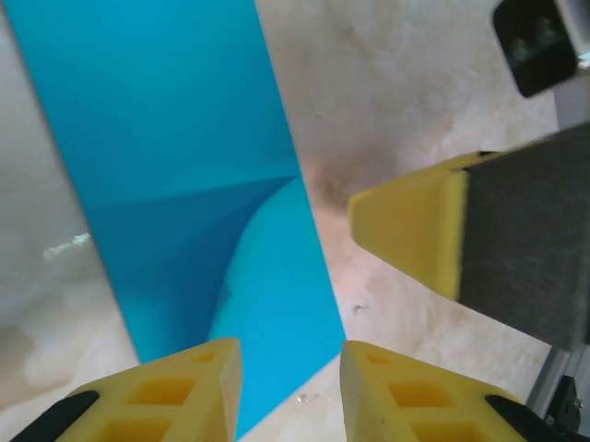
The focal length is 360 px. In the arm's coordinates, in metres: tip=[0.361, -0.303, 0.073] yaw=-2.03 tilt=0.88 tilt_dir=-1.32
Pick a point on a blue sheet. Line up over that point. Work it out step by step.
Blue sheet: at (159, 94)
Where the gripper would land: (188, 322)
Gap right in the picture ≈ -0.014 m
Gap up in the picture ≈ 0.083 m
Picture right, in the arm's axes = (cos(yaw), sin(yaw)) = (cos(-2.03), sin(-2.03)) = (-0.443, -0.896)
Picture up, in the arm's axes = (-sin(yaw), cos(yaw)) = (0.896, -0.443)
Move = gap right * picture right + gap up * picture up = -0.014 * (-0.443, -0.896) + 0.083 * (0.896, -0.443) = (0.081, -0.024) m
New position = tip + move = (0.361, -0.303) + (0.081, -0.024) = (0.442, -0.327) m
Length of the move = sqrt(0.081^2 + (-0.024)^2) = 0.084 m
Lined up before the move (within 0.02 m)? 0.084 >= 0.02, so no
